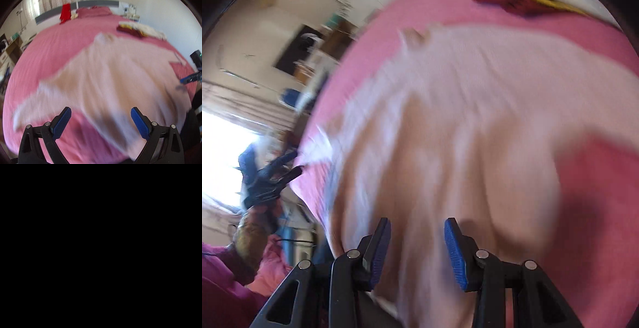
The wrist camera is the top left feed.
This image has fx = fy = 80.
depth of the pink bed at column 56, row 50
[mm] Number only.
351

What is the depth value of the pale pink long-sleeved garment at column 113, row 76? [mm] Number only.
245

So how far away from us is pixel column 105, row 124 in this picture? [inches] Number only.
6.8

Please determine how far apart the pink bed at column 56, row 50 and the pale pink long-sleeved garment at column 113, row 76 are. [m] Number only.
0.348

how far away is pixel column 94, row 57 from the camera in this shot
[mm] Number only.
293

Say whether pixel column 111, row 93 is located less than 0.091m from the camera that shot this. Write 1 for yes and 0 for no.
0

